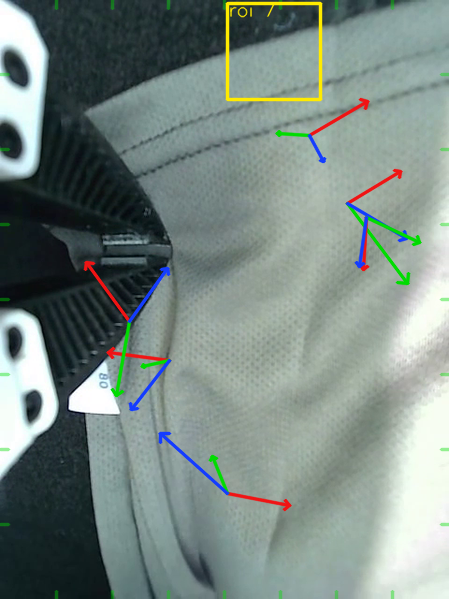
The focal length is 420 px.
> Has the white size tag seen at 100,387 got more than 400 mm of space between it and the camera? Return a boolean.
False
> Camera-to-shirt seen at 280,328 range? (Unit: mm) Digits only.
146
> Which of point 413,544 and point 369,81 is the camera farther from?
point 413,544
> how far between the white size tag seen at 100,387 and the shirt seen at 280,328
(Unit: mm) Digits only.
81
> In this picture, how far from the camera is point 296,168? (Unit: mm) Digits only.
132
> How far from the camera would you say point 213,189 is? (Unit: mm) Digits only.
141
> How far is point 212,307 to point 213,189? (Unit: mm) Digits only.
40
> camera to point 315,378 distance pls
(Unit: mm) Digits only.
148
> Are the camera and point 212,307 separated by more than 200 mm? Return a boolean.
False
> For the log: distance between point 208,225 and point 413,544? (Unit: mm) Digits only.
133
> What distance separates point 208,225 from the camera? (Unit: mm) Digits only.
146
